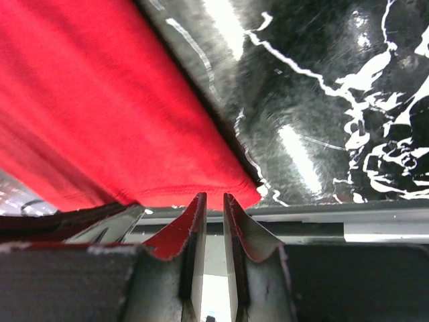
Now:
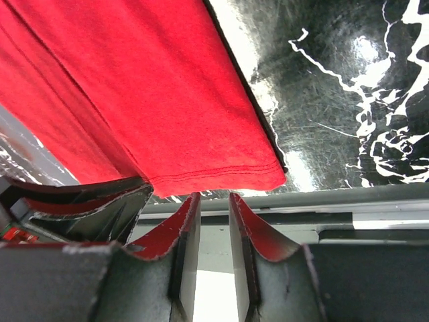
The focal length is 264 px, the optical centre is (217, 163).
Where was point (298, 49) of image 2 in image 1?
[260, 41]
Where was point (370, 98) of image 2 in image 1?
[362, 104]
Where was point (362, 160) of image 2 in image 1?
[353, 175]
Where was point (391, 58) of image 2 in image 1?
[392, 51]
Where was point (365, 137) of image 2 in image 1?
[357, 149]
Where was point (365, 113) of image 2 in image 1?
[356, 122]
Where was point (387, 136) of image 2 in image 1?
[384, 149]
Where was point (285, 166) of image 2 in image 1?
[261, 180]
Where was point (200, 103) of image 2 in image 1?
[144, 115]
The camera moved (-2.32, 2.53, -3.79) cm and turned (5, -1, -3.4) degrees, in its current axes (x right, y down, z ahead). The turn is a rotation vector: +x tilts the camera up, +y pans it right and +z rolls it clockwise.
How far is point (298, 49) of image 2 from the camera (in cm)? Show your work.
In image 1: (260, 41)
Lens distortion: small
With the camera's turn undone = (260, 41) rotated by (-5, 1, 3.4) degrees = (269, 70)
Disparity in x = 269 - 298 = -29 px
Pixels from centre = 269 - 217 = 52 px
Depth = (focal length * move right - pixels from centre * move ahead) / disparity = (264 * (-2.32) - 52 * (-3.79)) / (-29) = (-612.48 - (-197.08)) / (-29) = -415.4 / (-29) = 14.3 cm
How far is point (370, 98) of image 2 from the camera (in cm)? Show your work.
In image 1: (362, 104)
Lens distortion: small
With the camera's turn undone = (362, 104) rotated by (-5, 1, 3.4) degrees = (369, 136)
Disparity in y = 136 - 98 = 38 px
Pixels from centre = 136 - 163 = -27 px
Depth = (focal length * move down - pixels from centre * move ahead) / disparity = (264 * 2.53 - (-27) * (-3.79)) / 38 = (667.92 - 102.33) / 38 = 565.59 / 38 = 14.9 cm
